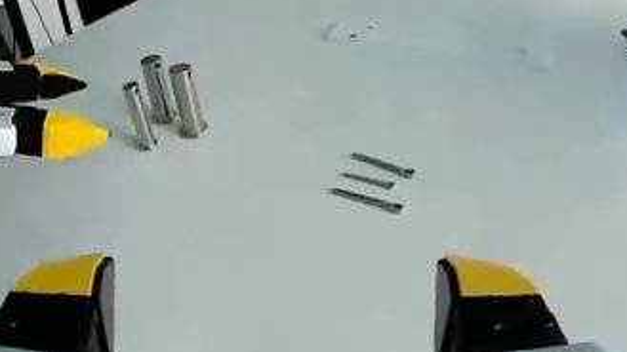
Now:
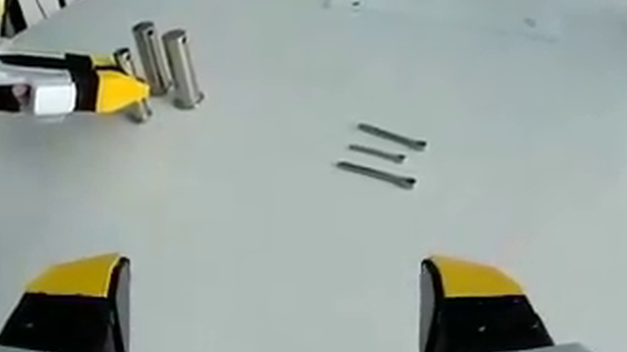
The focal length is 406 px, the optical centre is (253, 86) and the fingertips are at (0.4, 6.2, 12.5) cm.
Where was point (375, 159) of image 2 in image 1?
[366, 186]
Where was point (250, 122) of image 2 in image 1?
[250, 151]
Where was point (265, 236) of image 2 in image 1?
[263, 257]
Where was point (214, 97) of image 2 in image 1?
[217, 127]
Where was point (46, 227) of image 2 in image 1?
[53, 245]
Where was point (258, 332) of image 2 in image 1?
[255, 343]
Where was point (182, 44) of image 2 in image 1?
[187, 77]
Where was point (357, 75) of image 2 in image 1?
[352, 106]
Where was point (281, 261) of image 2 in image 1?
[278, 279]
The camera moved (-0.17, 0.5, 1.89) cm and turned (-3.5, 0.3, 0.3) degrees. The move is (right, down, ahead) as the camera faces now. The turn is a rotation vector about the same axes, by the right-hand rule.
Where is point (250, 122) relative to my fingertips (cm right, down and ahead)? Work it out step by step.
Same point in image 1: (250, 151)
Lens distortion: small
Corrected for the turn = (250, 151) rotated by (3.5, -0.3, -0.3) degrees = (248, 126)
Shift in y = 126 - 122 = 4 px, too small to triangulate
Depth ≈ 31.5 cm
Right of the camera = (x - centre x) · depth / focal length = (250 - 253) · 31.5 / 406 = -0.2 cm
Down from the camera = (y - centre y) · depth / focal length = (122 - 86) · 31.5 / 406 = 2.8 cm
From the fingertips = (right, down, depth) - fingertips = (-0.2, 2.8, 31.5) - (0.4, 6.2, 12.5) = (-0.6, -3.4, 19.0) cm
Would closing now pinch that exact spot? no
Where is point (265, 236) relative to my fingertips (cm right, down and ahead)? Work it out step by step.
Same point in image 1: (263, 257)
Lens distortion: small
Corrected for the turn = (263, 257) rotated by (3.5, -0.3, -0.3) degrees = (261, 228)
Shift in y = 228 - 236 = -8 px, too small to triangulate
Depth ≈ 22.1 cm
Right of the camera ≈ 0.7 cm
Down from the camera ≈ 8.6 cm
From the fingertips = (right, down, depth) - fingertips = (0.7, 8.6, 22.1) - (0.4, 6.2, 12.5) = (0.3, 2.4, 9.6) cm
Would closing now pinch that exact spot? no
